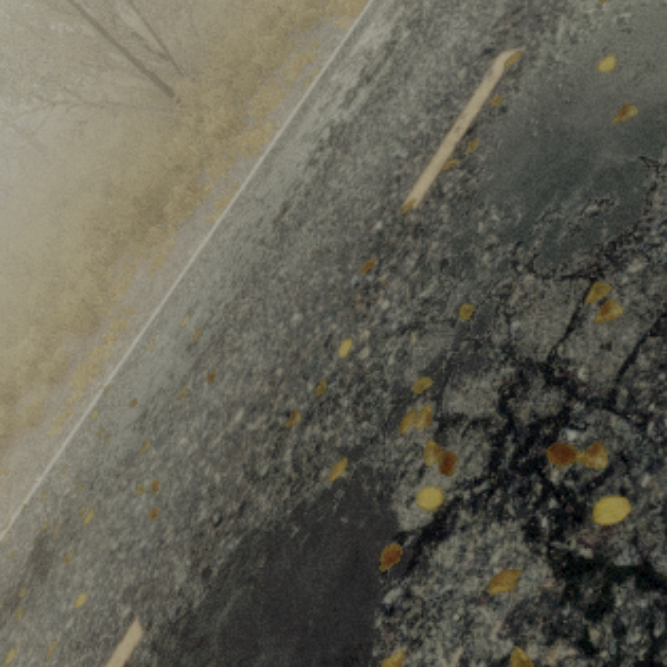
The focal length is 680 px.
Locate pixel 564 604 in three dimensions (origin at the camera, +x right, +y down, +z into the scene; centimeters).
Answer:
(93, 109, 283)

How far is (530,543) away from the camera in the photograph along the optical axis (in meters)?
3.05

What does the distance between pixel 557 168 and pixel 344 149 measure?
2741mm

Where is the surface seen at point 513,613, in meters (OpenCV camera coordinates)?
(0.76, 1.17, 2.95)

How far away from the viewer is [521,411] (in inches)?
135

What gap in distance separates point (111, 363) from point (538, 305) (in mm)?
6289

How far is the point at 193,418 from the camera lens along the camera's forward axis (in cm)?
570

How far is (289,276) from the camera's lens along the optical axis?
5.83m

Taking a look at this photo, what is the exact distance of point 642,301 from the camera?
10.7ft

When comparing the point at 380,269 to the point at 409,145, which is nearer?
the point at 380,269

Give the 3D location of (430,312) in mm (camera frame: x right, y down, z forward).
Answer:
(609, -145, 4258)

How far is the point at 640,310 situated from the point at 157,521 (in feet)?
12.3

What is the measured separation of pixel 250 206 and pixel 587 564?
5.57 metres

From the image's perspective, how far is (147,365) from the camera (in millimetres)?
7157

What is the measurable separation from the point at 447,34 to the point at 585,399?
13.9 feet

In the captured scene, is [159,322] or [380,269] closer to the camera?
[380,269]

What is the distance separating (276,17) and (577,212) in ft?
30.5

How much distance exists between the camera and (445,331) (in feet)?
13.4

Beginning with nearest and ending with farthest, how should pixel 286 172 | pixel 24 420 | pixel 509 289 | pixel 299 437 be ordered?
pixel 509 289 < pixel 299 437 < pixel 286 172 < pixel 24 420

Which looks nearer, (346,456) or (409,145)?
(346,456)

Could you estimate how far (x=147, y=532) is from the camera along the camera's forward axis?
526cm

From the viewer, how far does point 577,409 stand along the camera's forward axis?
3.22 m

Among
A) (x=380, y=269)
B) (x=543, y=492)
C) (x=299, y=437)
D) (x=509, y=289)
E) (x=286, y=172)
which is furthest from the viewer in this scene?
(x=286, y=172)
